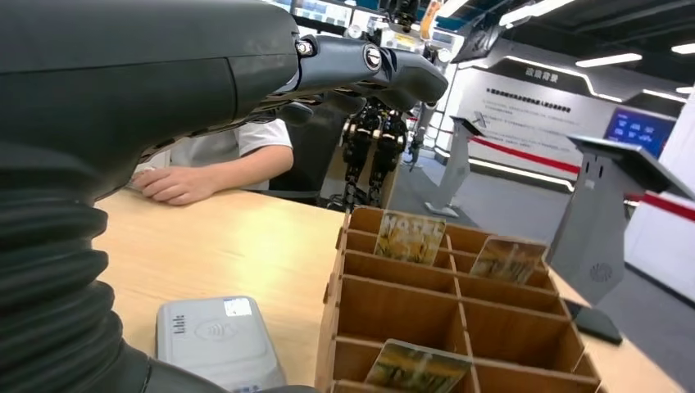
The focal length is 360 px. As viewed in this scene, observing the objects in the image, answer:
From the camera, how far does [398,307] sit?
26.4 centimetres

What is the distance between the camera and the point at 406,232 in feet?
0.925

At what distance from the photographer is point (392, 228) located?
0.281 m

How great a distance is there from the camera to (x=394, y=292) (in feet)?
0.854

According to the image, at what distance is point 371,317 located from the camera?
26.9 centimetres

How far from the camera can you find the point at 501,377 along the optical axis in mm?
218
